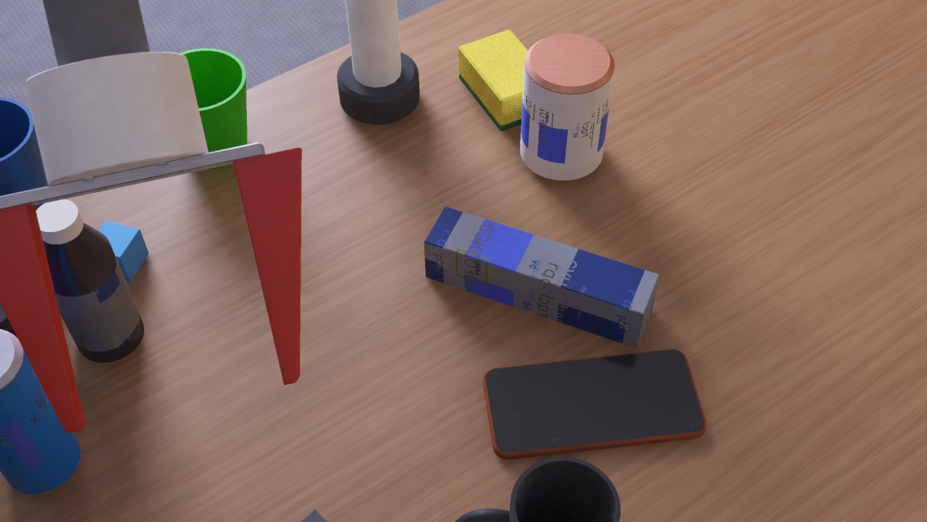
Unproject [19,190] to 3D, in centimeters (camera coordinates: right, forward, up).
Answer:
(-34.9, 83.3, 5.5)

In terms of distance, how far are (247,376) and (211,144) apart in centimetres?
22.3

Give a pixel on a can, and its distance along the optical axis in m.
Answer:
(565, 106), 0.860 m

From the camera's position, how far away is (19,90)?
2.262 metres

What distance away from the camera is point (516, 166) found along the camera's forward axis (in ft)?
3.103

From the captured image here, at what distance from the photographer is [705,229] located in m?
0.897

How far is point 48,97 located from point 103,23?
0.041 metres

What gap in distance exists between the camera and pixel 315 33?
7.787 feet

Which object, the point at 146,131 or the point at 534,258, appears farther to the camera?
the point at 534,258

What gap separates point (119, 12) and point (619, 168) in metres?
0.552

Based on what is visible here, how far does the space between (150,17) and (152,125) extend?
2093 millimetres

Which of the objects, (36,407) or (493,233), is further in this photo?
(493,233)

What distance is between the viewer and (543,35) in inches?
41.73

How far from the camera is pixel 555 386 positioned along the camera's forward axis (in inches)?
31.14

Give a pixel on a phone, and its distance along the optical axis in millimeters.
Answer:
(592,404), 781 millimeters

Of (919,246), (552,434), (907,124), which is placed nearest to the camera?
(552,434)

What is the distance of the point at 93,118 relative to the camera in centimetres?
45.7

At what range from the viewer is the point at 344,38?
2.362 meters

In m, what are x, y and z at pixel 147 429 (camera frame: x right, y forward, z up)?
(-0.232, 0.779, -0.124)
